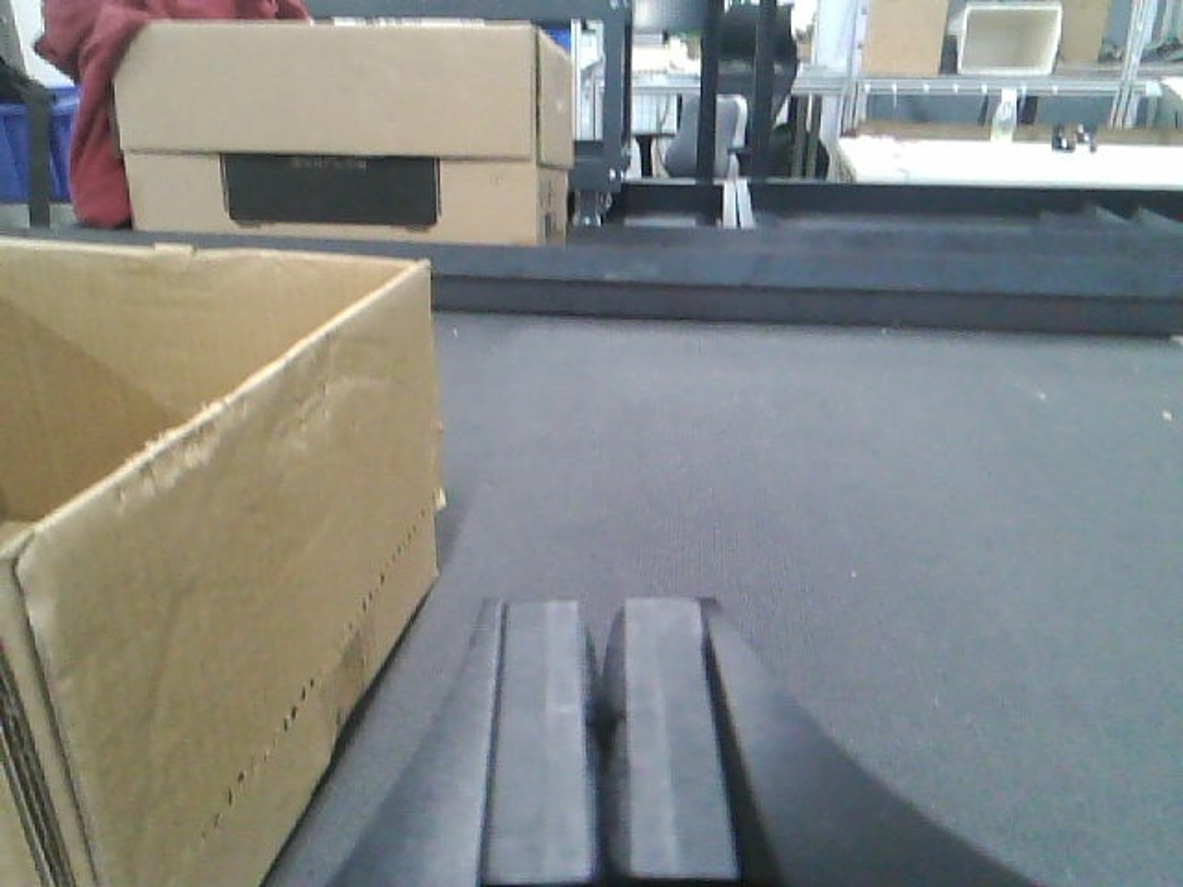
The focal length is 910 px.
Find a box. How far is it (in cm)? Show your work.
Location: (318, 130)
Edges: (118, 125), (571, 135)
Span in the image = √((571 − 118)² + (135 − 125)²) = 453 px
True span ≈ 48.2 cm
Distance from the camera = focal length × true span ÷ span in the image = 910 × 48.2 ÷ 453 = 96.8 cm
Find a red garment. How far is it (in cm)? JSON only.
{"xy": [87, 32], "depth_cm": 95.2}
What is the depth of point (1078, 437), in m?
0.71
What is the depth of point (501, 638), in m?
0.10
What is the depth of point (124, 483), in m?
0.24
